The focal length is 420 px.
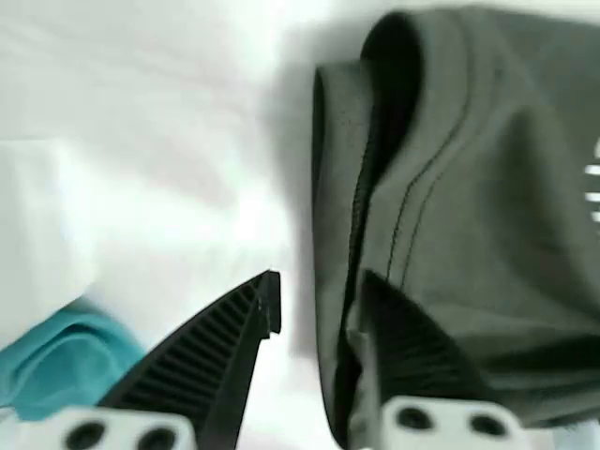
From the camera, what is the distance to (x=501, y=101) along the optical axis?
0.116 metres

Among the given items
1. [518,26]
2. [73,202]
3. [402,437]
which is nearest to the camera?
[402,437]

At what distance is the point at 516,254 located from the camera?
5.49 inches

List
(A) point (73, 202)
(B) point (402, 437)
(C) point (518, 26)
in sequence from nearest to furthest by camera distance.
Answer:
1. (B) point (402, 437)
2. (C) point (518, 26)
3. (A) point (73, 202)

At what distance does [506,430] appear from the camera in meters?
0.072

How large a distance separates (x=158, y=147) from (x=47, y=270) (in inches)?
2.40

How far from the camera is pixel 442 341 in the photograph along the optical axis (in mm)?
98

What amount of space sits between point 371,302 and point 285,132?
0.054m

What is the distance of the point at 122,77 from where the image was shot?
0.114 meters

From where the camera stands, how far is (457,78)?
11.1 centimetres

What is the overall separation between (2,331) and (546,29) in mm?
189

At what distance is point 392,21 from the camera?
0.107 meters

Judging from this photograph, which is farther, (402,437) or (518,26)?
(518,26)

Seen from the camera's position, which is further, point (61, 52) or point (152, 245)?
point (152, 245)

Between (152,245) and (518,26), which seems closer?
(518,26)

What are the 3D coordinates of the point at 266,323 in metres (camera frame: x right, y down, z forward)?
(-0.010, 0.028, 0.123)

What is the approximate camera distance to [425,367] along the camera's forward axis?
0.089 meters

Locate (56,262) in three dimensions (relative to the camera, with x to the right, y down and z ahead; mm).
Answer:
(-82, 12, 143)

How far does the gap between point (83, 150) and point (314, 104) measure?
68mm

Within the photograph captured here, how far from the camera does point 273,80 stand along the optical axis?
11.6 centimetres

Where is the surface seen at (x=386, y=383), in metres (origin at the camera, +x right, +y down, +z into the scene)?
(0.017, 0.031, 0.084)

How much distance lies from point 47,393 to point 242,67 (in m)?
0.140

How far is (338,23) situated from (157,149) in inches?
2.43
